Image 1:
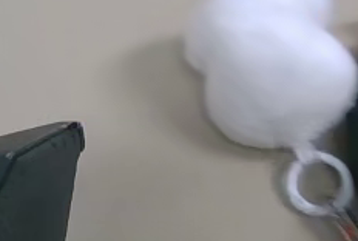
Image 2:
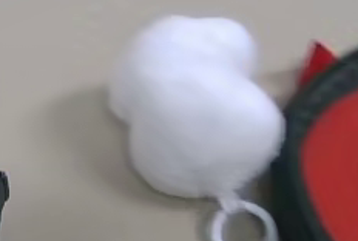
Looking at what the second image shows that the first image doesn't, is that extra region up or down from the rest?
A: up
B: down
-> A: up
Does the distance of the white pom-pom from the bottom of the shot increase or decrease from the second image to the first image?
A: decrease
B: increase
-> B: increase
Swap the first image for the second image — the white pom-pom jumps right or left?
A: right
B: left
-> B: left
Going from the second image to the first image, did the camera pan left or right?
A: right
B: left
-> B: left
